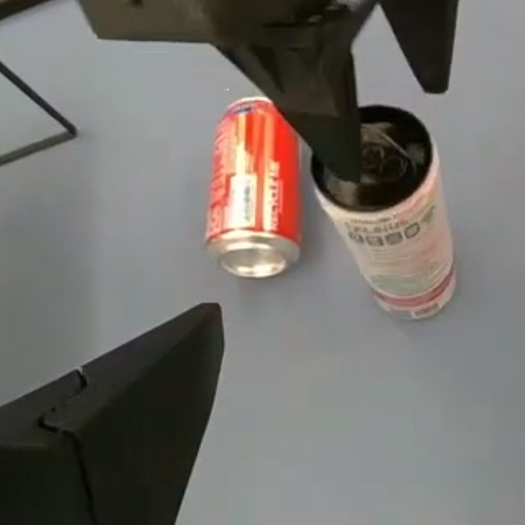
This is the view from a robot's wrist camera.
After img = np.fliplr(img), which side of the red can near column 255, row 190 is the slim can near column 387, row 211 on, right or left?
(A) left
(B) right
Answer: (A)
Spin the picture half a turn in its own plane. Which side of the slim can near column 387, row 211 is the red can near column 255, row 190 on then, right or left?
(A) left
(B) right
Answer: (B)
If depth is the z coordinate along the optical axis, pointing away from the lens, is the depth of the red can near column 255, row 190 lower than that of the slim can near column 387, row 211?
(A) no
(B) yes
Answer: (A)
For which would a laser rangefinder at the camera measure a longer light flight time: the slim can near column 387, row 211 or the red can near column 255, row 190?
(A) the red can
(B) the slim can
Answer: (A)
